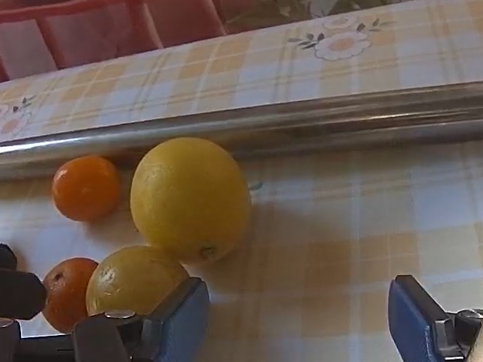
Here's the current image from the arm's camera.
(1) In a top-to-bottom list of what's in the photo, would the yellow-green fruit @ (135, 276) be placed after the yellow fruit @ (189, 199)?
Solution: yes
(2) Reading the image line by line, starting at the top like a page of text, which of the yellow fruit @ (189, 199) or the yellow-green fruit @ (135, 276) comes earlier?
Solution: the yellow fruit
